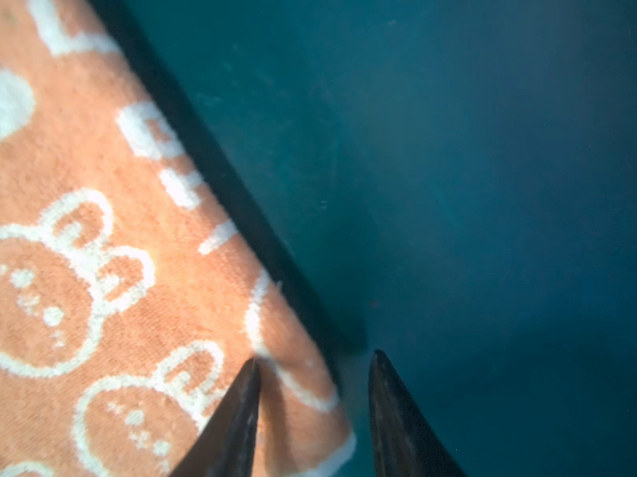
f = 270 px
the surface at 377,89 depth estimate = 0.087 metres.
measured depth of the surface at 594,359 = 0.116 metres.
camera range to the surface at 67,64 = 0.068 metres.
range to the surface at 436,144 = 0.092 metres.
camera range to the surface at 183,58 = 0.078 metres.
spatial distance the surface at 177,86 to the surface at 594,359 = 0.182 metres.
